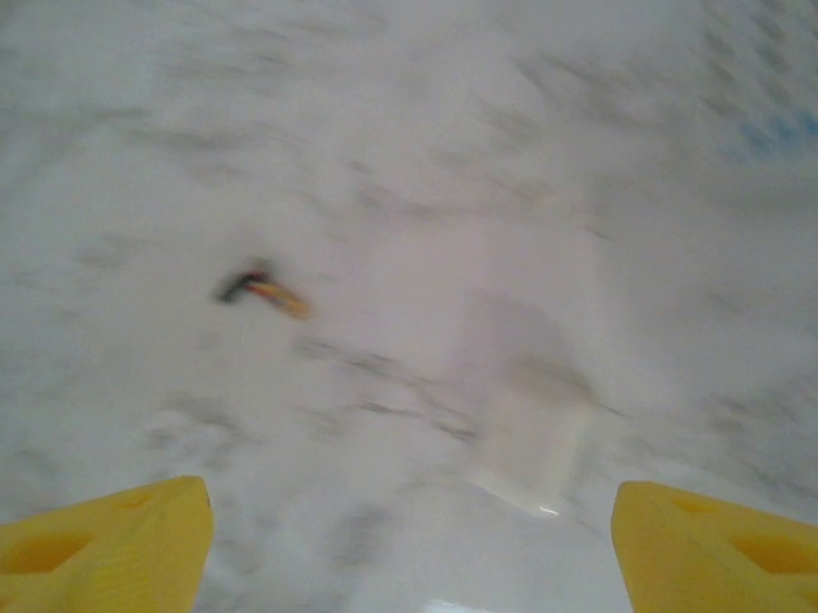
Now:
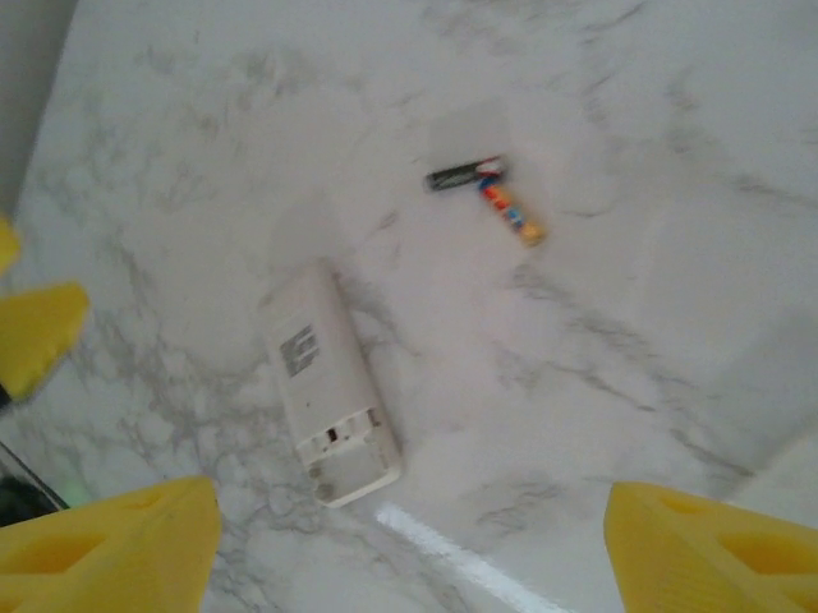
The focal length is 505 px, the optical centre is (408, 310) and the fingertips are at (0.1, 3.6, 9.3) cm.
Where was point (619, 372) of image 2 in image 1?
[386, 392]
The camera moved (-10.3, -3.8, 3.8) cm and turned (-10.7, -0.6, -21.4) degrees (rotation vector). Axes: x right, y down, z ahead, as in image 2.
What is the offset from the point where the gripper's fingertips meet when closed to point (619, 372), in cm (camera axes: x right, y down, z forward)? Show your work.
In image 1: (386, 392)
Lens distortion: small
Corrected for the turn = (386, 392) rotated by (10.7, 0.6, 21.4) degrees = (381, 287)
Parallax in x = 381 - 619 = -238 px
Pixels from centre = 381 - 408 = -27 px
Depth = (focal length × move right - pixels from centre × move ahead) / parallax = (505 × (-10.3) - (-27) × 3.8) / (-238) = (-5201.5 - (-102.6)) / (-238) = -5098.9 / (-238) = 21.4 cm
Right of the camera = (x - centre x) × depth / focal length = (619 - 408) × 21.4 / 505 = 8.9 cm
Down from the camera = (y - centre y) × depth / focal length = (372 - 310) × 21.4 / 505 = 2.6 cm
From the fingertips = (right, down, depth) - fingertips = (8.9, 2.6, 21.4) - (0.1, 3.6, 9.3) = (8.8, -1.0, 12.1) cm
Between the fingers? no
